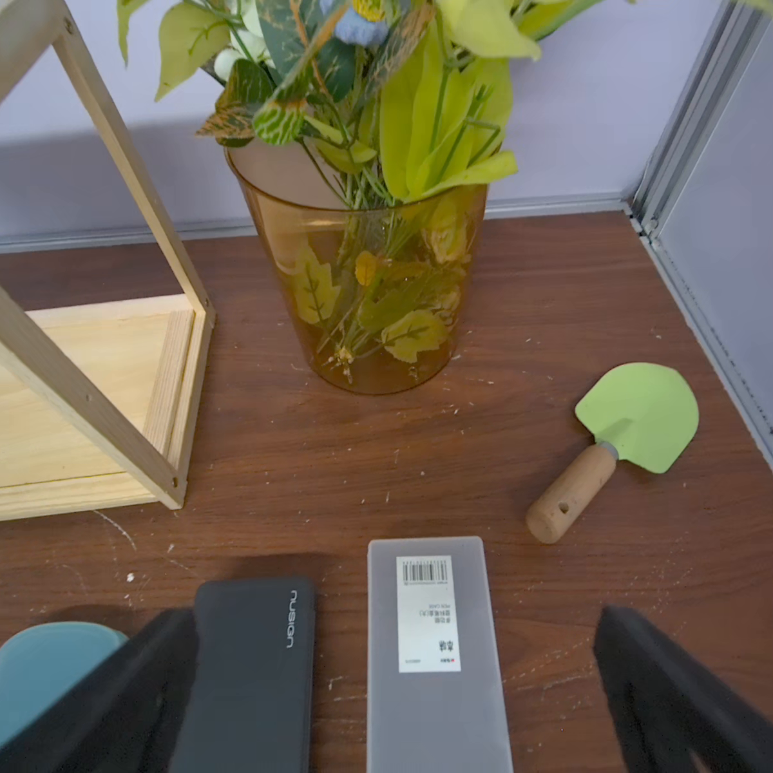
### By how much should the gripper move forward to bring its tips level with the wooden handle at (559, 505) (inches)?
6.1

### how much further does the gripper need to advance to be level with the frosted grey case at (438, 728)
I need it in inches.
2.4

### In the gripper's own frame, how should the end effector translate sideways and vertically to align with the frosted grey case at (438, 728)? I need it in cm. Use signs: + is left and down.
[-3.1, 15.3]

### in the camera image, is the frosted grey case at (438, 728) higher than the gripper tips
no

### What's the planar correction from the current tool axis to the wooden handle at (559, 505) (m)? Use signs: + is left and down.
[-0.116, 0.098]

